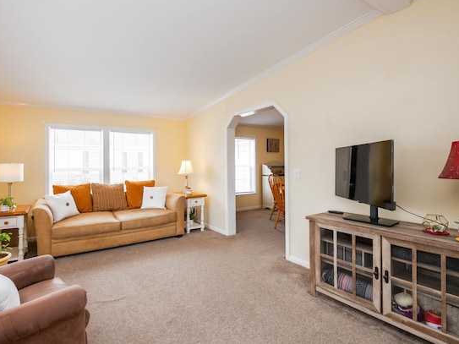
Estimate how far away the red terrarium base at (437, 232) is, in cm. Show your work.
Opposite edges: (422, 231), (449, 234)
Real span ≈ 18.4 cm
Span in the image = √((449 − 422)² + (234 − 231)²) = 27 px
Focal length ≈ 250 px
Distance from the camera = focal length × real span / span in the image = 250 × 18.4 / 27 = 170.4 cm
